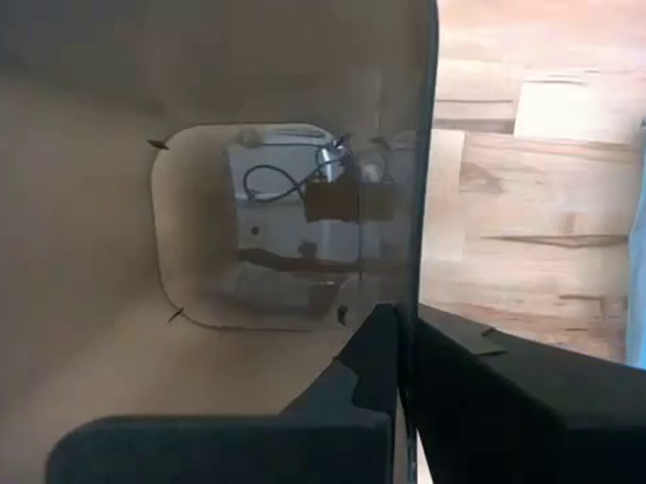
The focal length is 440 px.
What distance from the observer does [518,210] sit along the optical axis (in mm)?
284

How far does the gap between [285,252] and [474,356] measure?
24.6 cm

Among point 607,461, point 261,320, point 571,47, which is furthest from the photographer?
point 261,320

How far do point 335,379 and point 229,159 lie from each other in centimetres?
24.9

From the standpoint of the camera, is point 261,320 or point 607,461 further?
point 261,320

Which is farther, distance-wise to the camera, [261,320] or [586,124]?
[261,320]

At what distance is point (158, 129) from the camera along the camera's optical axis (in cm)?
28.7

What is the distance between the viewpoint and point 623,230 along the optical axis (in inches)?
10.71

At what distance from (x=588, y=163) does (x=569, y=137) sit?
21mm

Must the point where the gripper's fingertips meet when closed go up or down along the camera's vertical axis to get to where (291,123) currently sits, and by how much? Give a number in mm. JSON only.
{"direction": "up", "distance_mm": 97}

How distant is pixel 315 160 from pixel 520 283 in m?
0.164

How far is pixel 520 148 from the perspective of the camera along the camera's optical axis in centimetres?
27.6

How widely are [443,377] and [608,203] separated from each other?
0.879 ft

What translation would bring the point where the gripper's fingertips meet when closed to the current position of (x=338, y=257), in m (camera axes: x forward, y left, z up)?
(0.190, 0.007, 0.008)

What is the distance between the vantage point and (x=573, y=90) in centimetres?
26.2

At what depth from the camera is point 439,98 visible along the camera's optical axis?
281 mm

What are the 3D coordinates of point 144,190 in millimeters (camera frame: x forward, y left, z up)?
(297, 118, 34)

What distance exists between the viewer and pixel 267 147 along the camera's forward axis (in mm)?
292

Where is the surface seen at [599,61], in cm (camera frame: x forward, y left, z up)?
(25.6, -17.1, 11.2)

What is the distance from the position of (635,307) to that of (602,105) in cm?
13.3

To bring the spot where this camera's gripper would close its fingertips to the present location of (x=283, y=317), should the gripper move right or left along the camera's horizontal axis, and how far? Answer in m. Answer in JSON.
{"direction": "left", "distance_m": 0.046}

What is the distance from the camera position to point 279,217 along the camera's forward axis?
30.0cm

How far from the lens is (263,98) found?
27.7 cm

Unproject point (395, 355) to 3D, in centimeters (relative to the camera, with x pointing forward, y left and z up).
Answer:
(7.7, -1.3, -2.0)

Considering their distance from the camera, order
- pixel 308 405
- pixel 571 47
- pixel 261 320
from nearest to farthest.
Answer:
pixel 308 405
pixel 571 47
pixel 261 320

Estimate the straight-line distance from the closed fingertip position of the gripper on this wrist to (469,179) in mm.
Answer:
206

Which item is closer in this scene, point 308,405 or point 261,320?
point 308,405
